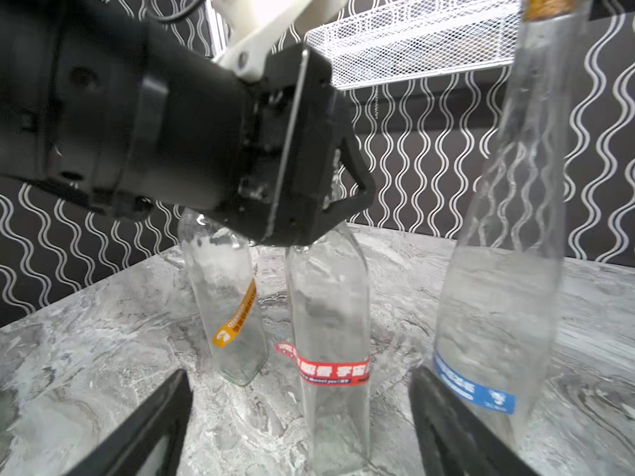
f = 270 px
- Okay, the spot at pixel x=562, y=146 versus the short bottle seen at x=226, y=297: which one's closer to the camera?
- The spot at pixel x=562, y=146 is closer to the camera.
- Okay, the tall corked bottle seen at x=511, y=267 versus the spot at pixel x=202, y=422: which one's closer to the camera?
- The tall corked bottle seen at x=511, y=267 is closer to the camera.
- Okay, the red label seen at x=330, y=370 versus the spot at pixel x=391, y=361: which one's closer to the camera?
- The red label seen at x=330, y=370 is closer to the camera.
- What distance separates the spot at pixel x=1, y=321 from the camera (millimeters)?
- 481 mm, roughly.
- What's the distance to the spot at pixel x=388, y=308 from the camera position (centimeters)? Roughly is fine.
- That's 43 cm.
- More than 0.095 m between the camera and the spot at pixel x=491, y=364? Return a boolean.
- True
